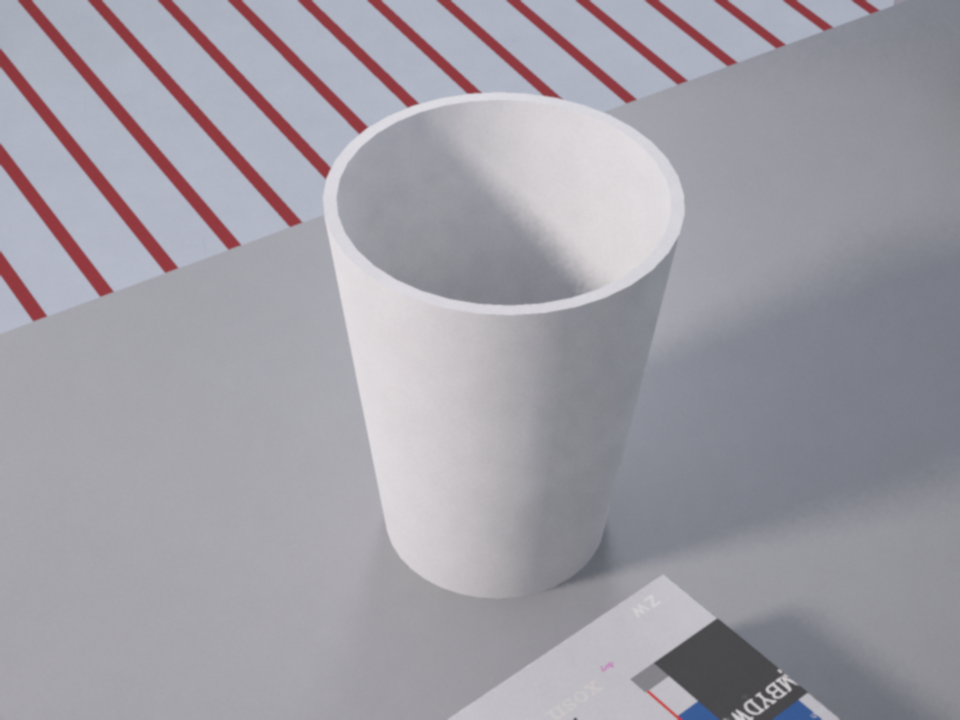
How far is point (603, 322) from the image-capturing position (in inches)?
17.12

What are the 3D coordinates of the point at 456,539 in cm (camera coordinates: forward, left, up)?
(48.7, 0.6, -4.3)

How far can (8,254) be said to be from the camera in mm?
1670

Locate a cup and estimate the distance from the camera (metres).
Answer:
(500, 383), 0.441 metres

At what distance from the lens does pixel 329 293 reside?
588 mm

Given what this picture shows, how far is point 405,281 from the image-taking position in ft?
1.639

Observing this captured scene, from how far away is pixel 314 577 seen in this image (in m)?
0.507

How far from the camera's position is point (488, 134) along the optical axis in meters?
0.487

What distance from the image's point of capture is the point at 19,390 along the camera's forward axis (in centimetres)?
55.6

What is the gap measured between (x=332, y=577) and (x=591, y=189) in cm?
11.6

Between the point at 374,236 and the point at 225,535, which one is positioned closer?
the point at 374,236

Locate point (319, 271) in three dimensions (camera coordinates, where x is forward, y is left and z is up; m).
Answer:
(0.595, 0.047, 0.026)

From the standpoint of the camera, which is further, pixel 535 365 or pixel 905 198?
pixel 905 198

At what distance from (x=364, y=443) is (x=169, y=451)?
5.2cm

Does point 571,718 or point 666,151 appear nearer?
point 571,718

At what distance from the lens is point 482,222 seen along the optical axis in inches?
19.72

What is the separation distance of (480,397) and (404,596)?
0.079 m
